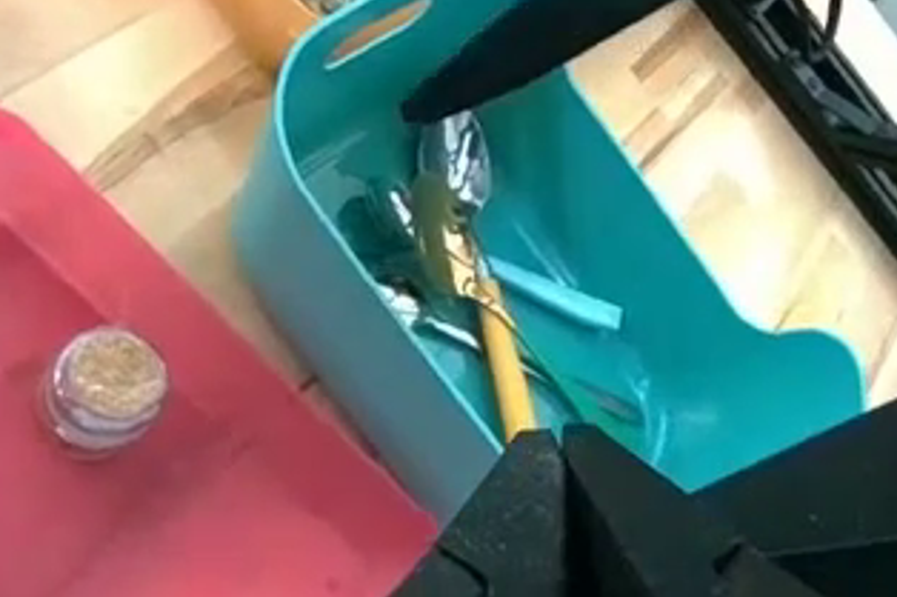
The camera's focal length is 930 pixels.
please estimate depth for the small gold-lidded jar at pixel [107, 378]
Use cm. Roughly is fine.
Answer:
32
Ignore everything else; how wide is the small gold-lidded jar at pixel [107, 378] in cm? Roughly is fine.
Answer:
5
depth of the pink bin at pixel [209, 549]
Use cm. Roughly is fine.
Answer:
37
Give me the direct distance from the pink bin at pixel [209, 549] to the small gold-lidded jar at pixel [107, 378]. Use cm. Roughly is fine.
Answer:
9
